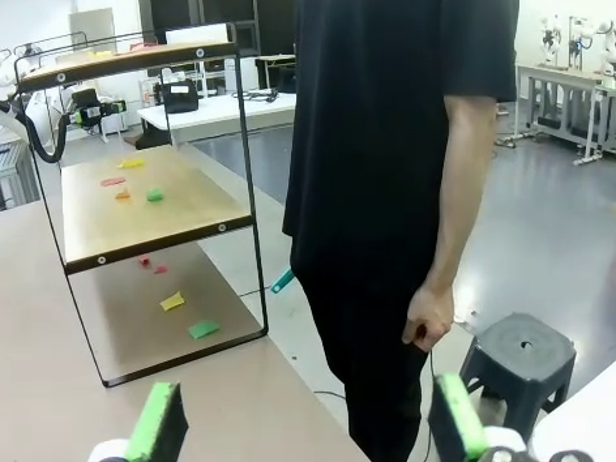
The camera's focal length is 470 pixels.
- the surface at [0, 278] vs the surface at [484, 1] closest: The surface at [484, 1].
- the surface at [22, 182] vs the surface at [185, 176] farther: The surface at [22, 182].
- direct distance the surface at [94, 180]–the surface at [0, 278]: 11.6 inches.
- distance between the surface at [22, 182] and the surface at [106, 329]: 81.6 inches.
- depth order the surface at [556, 35] vs the surface at [106, 329] - farther: The surface at [556, 35].
